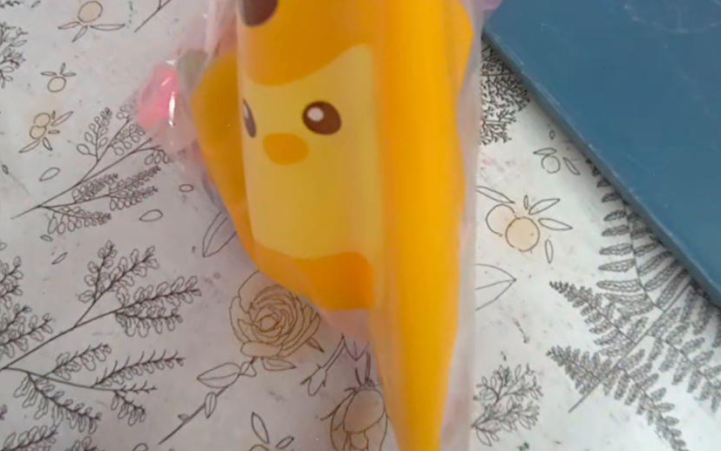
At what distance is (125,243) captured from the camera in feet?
0.614

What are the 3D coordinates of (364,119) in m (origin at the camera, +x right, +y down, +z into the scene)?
(0.001, -0.016, 0.094)

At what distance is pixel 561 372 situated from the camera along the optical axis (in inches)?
6.42

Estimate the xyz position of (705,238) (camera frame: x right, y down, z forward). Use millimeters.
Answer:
(104, 4, 166)

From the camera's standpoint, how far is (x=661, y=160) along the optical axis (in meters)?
0.172

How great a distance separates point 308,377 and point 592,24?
0.449 ft

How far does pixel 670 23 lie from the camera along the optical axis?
181 mm

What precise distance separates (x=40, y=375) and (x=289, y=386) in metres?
0.072

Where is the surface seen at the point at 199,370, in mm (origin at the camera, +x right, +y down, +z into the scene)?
(-45, 38, 175)

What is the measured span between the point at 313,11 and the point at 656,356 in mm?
135

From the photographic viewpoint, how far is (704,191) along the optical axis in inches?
6.65

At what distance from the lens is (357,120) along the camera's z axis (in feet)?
0.313

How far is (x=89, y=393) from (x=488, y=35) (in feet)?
0.506

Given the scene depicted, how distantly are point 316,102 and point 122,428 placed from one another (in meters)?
0.120

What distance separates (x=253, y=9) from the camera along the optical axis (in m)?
0.091

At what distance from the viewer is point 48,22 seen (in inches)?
8.26

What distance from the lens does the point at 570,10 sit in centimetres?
18.5
